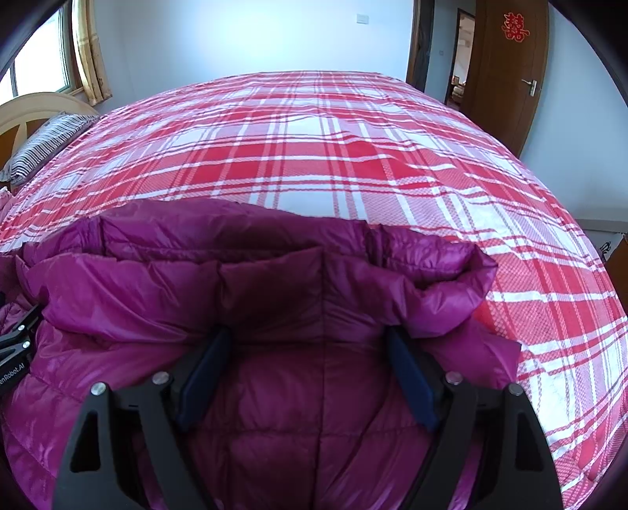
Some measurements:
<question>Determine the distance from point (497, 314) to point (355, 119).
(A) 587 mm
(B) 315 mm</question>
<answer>(B)</answer>
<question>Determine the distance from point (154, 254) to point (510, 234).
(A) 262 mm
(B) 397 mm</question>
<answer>(A)</answer>
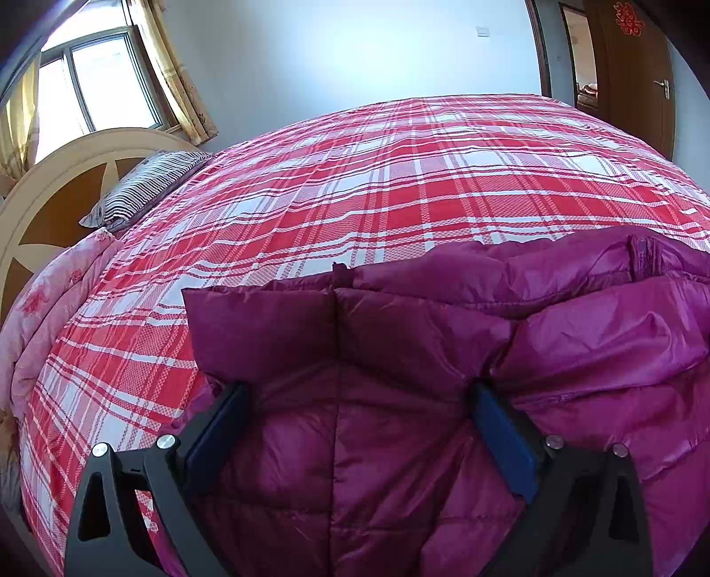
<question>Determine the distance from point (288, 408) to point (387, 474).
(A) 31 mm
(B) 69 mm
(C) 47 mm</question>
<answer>(C)</answer>
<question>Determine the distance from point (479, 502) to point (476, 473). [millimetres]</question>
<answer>11 mm</answer>
